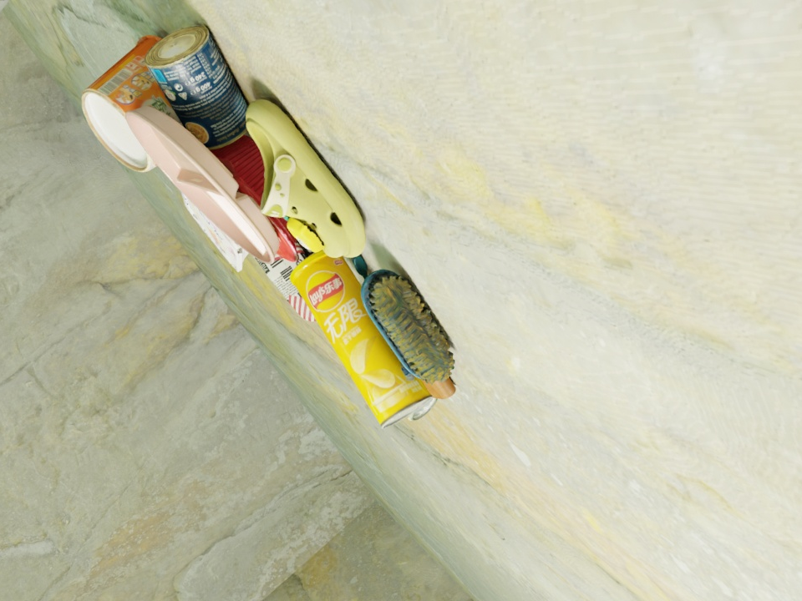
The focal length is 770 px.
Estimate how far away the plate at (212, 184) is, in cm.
87.1
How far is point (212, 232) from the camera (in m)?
1.115
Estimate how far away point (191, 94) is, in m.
0.792
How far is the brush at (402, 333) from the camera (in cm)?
83.8
